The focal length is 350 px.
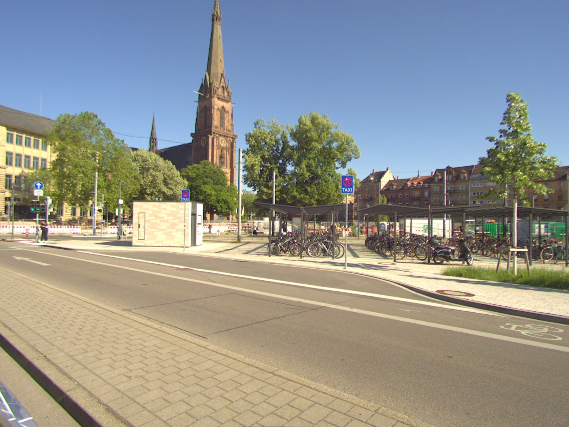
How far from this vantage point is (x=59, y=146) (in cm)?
6439

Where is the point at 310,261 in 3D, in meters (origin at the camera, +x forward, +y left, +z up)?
(15.74, -1.14, -2.06)

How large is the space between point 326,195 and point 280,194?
25.0ft

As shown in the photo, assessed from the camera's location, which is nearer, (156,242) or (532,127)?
(532,127)

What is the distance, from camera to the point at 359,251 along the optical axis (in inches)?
865

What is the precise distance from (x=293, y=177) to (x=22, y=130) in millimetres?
55494

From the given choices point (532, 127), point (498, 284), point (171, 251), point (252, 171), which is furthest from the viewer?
point (252, 171)

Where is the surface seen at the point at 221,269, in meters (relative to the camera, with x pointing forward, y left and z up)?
(12.36, 2.22, -1.89)

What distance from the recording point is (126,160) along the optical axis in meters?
64.6

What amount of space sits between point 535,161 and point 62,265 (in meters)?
15.9

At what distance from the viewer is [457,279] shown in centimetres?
1094

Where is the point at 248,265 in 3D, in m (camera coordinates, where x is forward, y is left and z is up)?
(13.38, 1.38, -1.89)

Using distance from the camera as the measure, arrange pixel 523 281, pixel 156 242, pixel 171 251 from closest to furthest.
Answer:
pixel 523 281 < pixel 171 251 < pixel 156 242

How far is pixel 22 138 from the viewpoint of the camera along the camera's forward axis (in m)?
70.5

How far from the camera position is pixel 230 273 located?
11.4m

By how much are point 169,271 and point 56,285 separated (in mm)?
3764

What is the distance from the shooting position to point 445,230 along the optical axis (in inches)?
1839

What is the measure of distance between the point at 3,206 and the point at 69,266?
233 ft

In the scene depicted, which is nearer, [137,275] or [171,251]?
[137,275]

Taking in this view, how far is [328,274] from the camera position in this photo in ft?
36.5

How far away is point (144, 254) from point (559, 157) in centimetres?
1696

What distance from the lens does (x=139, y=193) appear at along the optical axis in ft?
256

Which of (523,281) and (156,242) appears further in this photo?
(156,242)
